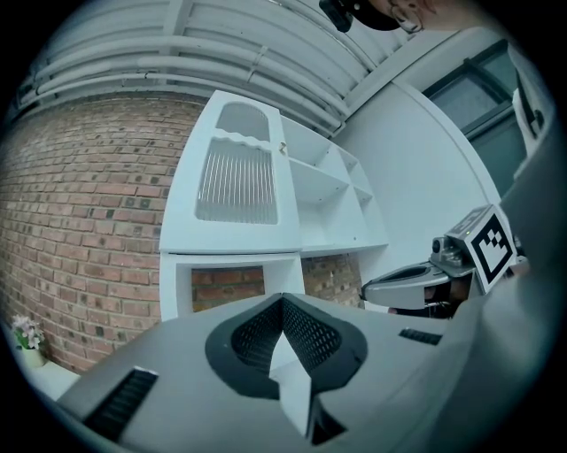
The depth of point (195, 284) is 43 cm.
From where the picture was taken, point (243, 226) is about 27 cm away.
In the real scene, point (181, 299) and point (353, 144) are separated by 171 cm, point to point.
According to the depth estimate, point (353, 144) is 121 cm from the camera.
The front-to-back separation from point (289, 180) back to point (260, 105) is 9 cm.
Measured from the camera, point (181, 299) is 20 cm away.
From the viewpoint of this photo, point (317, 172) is 53 cm away.
